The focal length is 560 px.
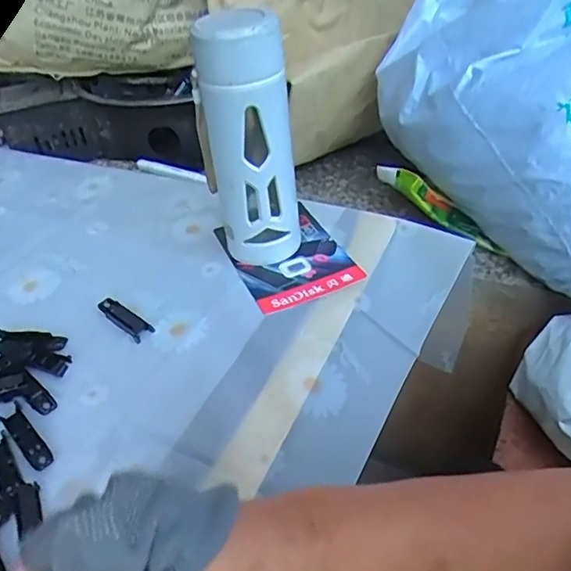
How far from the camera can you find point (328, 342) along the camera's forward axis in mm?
444

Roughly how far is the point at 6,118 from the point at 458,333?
732 mm

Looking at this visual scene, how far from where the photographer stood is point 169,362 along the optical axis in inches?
17.59

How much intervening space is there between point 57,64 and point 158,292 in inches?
17.51

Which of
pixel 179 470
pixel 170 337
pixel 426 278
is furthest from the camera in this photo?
pixel 426 278

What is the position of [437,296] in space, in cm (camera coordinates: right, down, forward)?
(14.1, 1.0, 51.9)

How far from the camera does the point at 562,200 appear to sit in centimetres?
55.1

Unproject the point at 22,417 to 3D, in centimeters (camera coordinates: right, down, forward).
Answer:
(-19.3, 9.7, 40.7)

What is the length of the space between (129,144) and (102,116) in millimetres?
57

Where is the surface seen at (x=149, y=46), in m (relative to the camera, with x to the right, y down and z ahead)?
(-0.184, -0.324, 0.761)

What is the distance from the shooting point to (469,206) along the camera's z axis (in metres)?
0.66

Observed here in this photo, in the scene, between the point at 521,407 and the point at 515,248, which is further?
the point at 515,248

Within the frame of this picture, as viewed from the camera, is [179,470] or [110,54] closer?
[179,470]

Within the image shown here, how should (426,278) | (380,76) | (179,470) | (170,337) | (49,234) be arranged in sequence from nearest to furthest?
(179,470) → (170,337) → (426,278) → (49,234) → (380,76)

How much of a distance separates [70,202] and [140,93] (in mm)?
326

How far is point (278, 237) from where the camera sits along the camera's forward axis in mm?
514

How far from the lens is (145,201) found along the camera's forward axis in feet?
2.11

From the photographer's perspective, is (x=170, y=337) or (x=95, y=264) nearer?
(x=170, y=337)

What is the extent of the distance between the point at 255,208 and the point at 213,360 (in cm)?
14.0

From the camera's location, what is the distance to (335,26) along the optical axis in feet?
2.84

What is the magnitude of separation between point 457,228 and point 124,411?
0.45 metres

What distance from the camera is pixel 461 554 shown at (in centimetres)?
27.4

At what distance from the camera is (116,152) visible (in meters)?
0.92
